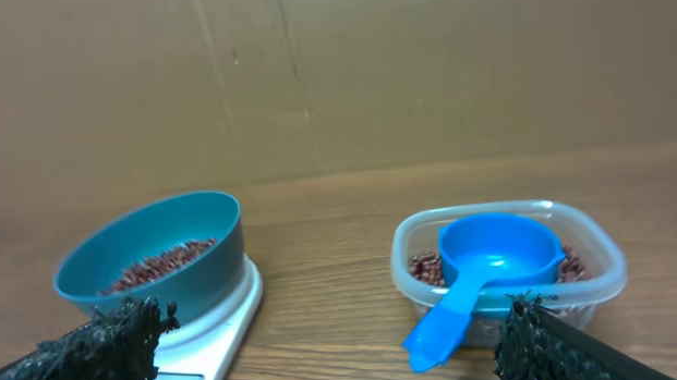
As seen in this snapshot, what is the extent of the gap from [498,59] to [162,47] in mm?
543

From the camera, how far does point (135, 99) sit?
2.110 ft

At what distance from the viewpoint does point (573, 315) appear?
0.249m

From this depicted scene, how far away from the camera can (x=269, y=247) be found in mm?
466

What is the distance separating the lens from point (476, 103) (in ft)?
1.831

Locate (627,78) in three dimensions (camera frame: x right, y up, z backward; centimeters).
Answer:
(41.8, 16.1, -51.1)

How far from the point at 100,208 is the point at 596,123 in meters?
0.907

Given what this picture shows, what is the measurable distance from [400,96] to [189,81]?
366mm

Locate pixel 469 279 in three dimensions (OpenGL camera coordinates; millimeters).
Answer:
(89, -61, -241)

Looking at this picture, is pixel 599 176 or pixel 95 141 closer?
pixel 599 176

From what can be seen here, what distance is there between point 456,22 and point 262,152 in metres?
0.385

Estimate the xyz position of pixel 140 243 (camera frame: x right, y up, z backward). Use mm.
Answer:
(-223, -60, -393)

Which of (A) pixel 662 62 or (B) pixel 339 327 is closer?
(B) pixel 339 327

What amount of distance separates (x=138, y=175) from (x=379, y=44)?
1.767 feet

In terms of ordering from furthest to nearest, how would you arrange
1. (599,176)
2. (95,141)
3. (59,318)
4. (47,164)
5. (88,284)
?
1. (47,164)
2. (95,141)
3. (599,176)
4. (59,318)
5. (88,284)

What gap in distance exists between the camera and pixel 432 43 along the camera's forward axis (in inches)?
20.85

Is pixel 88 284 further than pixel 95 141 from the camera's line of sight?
No

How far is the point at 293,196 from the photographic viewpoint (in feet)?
1.937

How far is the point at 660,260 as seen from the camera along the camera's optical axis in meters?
0.326

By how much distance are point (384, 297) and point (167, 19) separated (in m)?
0.553

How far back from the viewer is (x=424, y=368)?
189mm

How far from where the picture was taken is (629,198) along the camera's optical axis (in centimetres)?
41.6

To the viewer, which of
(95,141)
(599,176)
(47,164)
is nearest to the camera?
(599,176)
